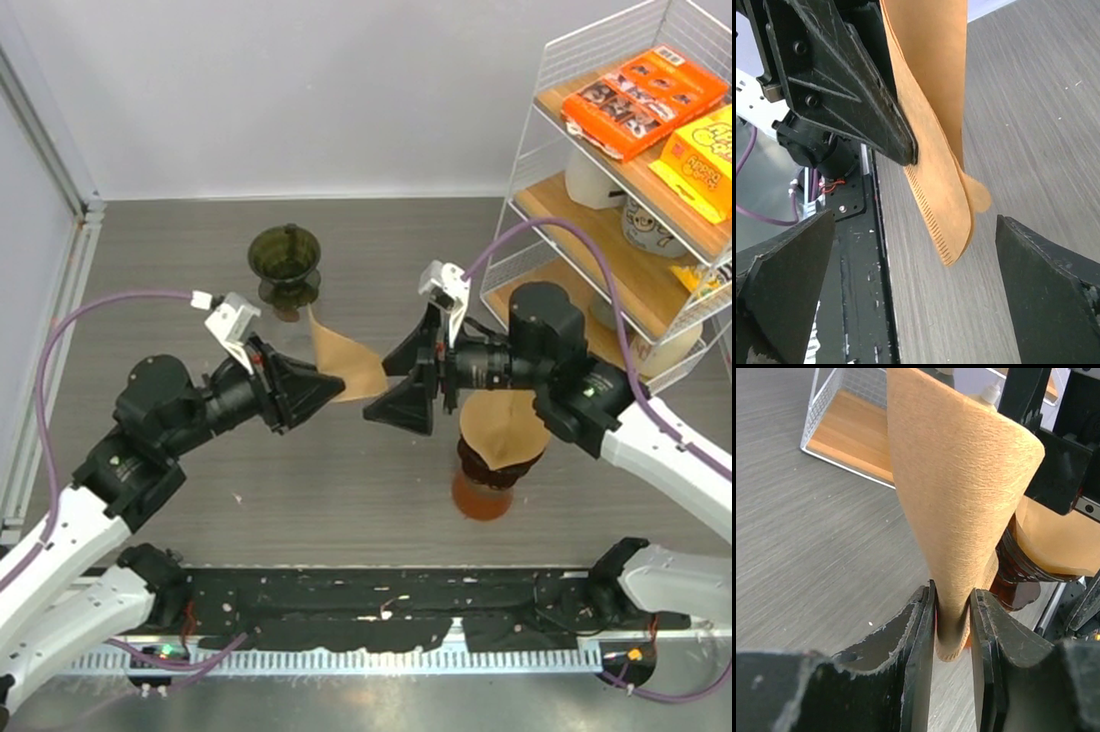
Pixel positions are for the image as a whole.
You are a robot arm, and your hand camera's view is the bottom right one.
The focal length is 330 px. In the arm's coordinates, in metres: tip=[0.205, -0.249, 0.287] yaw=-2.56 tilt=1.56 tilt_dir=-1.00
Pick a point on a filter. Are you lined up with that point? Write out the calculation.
Filter: pixel (965, 483)
Going straight down, the gripper lands at: (953, 593)
Offset right in the image ≈ -0.024 m (as if seen from straight overhead; perspective puts the point's pixel right of the landing spot)
Offset up in the image ≈ 0.002 m
Image right, in the arm's axes = (cos(yaw), sin(yaw)) = (cos(-2.56), sin(-2.56)) = (-0.836, -0.549)
Image up, in the arm's axes = (-sin(yaw), cos(yaw)) = (0.549, -0.836)
Move = offset right × image right + offset up × image up = -0.024 × (-0.836, -0.549) + 0.002 × (0.549, -0.836) = (0.021, 0.012) m
Goal = tip + move = (0.205, -0.249) + (0.021, 0.012) = (0.226, -0.237) m
Length of the move = √(0.021² + 0.012²) = 0.024 m
Lined up (within 0.02 m)? 0.024 ≥ 0.02, so no
